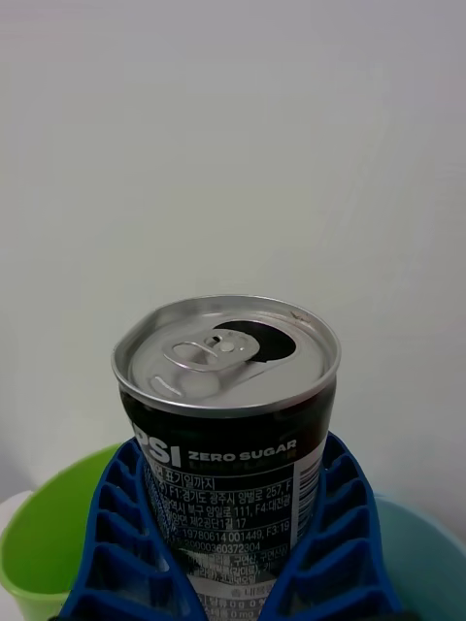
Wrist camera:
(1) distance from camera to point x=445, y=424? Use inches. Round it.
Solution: Along the camera's viewing axis, point x=445, y=424 is 9 in out.
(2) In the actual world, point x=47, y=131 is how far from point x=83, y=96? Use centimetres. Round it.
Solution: Going straight from point x=47, y=131 to point x=83, y=96 covers 7 cm.
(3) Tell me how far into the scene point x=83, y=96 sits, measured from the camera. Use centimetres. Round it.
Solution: Measured from the camera, point x=83, y=96 is 31 cm away.
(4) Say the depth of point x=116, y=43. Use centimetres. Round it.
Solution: Along the camera's viewing axis, point x=116, y=43 is 27 cm out.
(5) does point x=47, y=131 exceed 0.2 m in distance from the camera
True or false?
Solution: true
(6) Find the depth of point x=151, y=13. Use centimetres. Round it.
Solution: The distance between the lens and point x=151, y=13 is 25 cm.
